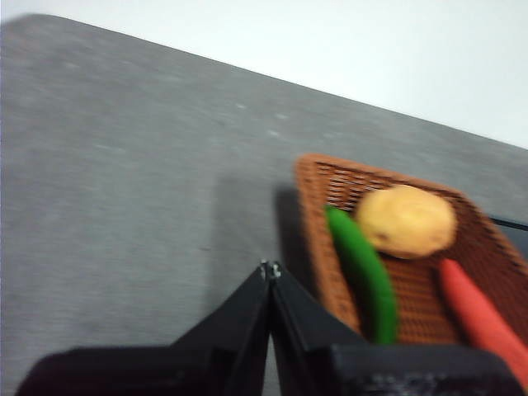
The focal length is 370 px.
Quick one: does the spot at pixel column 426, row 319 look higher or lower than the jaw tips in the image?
lower
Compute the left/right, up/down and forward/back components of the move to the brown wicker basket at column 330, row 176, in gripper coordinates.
right 6.0 cm, down 3.9 cm, forward 24.2 cm
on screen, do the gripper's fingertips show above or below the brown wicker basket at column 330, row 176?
below
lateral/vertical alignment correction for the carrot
right 15.8 cm, down 10.9 cm
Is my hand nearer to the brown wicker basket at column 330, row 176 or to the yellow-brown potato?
the yellow-brown potato
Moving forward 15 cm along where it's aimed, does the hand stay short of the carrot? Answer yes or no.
no
